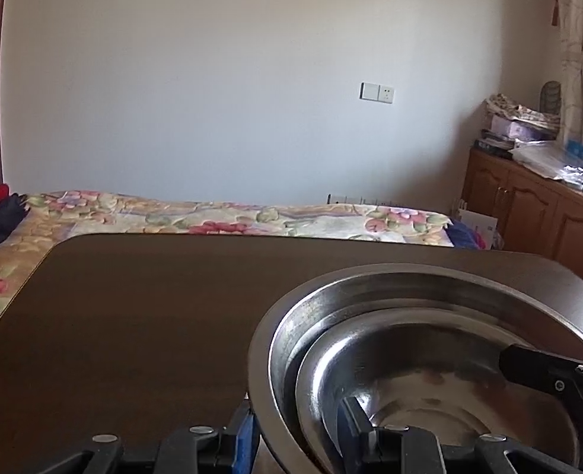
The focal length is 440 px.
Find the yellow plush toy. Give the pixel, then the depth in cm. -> I can't tell, because I don't see any yellow plush toy.
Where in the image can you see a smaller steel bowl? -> x=340, y=364
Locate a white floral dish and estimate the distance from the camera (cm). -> There isn't a white floral dish in this view.
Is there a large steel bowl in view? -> Yes
